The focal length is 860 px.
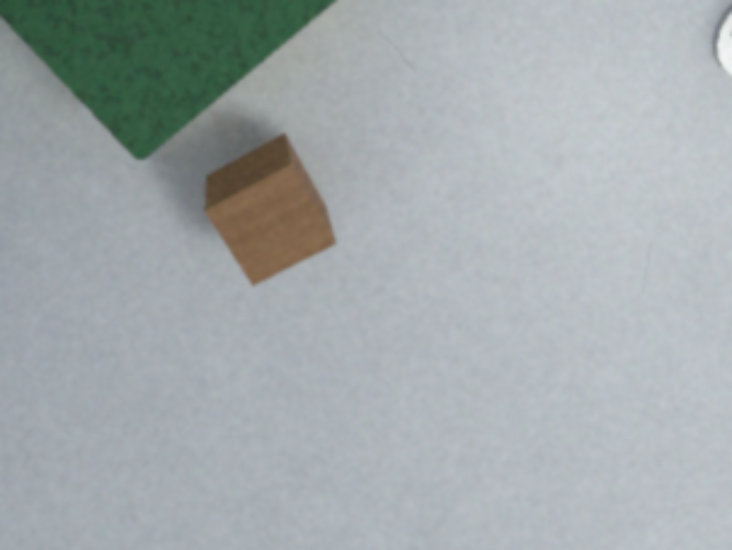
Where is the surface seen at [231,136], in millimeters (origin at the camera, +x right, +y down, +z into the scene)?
(-44, -45, 279)

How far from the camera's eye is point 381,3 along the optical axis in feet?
0.877

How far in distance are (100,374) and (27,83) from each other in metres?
0.110

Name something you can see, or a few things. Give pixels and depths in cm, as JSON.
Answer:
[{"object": "cube", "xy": [267, 209], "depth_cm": 26.0}]

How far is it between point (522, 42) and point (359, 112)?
55 millimetres

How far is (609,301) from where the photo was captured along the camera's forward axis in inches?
12.99

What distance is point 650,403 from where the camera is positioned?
0.355 meters

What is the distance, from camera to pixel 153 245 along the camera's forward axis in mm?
292

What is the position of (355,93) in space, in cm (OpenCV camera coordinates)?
(-0.4, -5.8, 27.9)

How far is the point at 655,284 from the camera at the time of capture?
32.9 centimetres

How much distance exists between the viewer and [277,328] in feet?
1.031

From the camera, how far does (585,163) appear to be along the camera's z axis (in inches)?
11.90

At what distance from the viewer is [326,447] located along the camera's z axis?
34.3cm
